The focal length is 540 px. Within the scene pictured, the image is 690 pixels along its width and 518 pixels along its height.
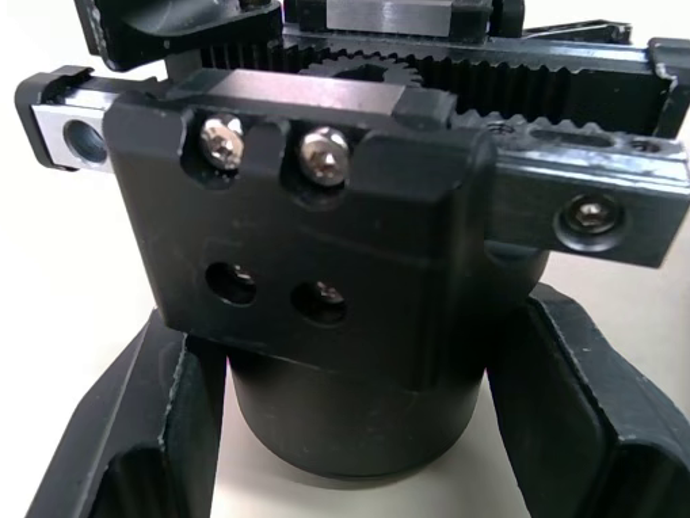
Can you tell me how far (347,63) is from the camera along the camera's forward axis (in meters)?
0.069

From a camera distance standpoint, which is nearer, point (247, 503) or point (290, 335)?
point (290, 335)

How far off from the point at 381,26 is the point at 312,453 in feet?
0.212

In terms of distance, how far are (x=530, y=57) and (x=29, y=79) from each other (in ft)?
0.209

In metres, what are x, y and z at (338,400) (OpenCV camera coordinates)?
(-0.001, 0.019, 0.074)

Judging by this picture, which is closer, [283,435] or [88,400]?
[88,400]

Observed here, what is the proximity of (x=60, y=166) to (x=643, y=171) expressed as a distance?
68mm

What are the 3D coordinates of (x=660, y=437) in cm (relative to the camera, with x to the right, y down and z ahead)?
(3.3, 1.9, 5.8)

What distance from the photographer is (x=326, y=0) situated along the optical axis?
0.074 meters

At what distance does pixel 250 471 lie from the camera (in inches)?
3.60

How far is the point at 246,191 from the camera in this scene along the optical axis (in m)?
0.052

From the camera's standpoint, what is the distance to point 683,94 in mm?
64

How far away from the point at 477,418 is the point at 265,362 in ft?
0.148

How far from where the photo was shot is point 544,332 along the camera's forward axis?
0.070 metres

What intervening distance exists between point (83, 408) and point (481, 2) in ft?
0.234

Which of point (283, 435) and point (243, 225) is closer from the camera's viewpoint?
point (243, 225)

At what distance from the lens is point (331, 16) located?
2.97 inches

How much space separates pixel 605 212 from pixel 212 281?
42mm

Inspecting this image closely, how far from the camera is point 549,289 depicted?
0.078 metres

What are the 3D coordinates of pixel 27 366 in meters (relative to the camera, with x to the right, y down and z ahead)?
(-0.066, 0.022, 0.106)

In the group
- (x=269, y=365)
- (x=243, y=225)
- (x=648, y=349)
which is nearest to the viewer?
(x=243, y=225)

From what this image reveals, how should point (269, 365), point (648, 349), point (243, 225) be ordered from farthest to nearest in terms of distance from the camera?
1. point (648, 349)
2. point (269, 365)
3. point (243, 225)

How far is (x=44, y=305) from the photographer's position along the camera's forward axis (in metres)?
0.120
